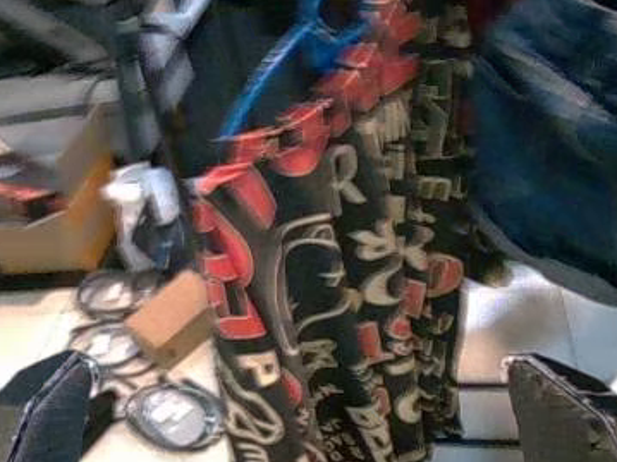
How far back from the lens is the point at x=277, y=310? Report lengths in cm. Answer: about 50.7 cm
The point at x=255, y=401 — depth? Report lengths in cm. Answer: about 53.4 cm
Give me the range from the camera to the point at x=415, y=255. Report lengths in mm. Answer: about 714 mm
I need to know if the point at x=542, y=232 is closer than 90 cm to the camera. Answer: yes
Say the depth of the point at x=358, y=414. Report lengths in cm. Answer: about 66.2 cm
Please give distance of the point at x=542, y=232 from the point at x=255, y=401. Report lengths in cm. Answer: about 29.3 cm
